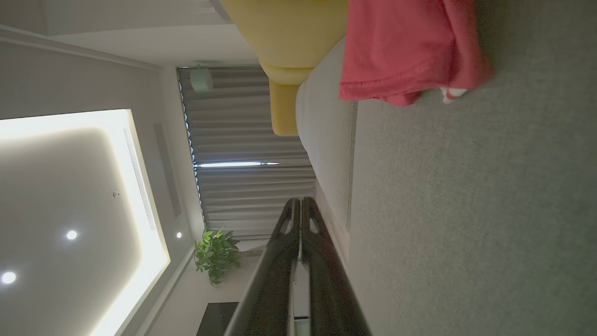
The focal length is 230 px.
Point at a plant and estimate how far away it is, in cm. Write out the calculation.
Pixel: (216, 248)
Opposite edges: (196, 270), (234, 239)
Apparent size = sqrt((234 - 196)**2 + (270 - 239)**2) = 49 px
Actual size ~ 72.1 cm
Depth = focal length * actual size / apparent size = 230 * 72.1 / 49 = 338.4 cm
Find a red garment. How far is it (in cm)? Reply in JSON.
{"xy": [413, 52], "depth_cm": 14.2}
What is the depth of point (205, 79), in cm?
286.7
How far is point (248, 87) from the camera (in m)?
3.416
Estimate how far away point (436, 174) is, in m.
0.169
